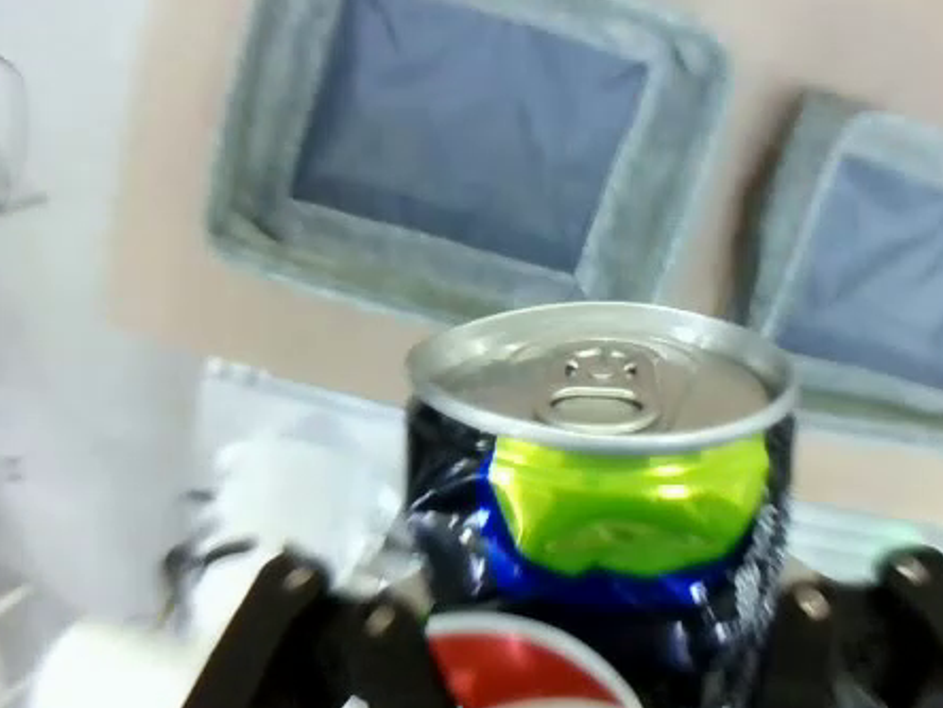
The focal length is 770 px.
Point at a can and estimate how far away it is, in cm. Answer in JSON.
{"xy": [633, 647], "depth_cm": 10.4}
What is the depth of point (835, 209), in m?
0.539
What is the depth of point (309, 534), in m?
0.588
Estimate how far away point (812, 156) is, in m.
0.459
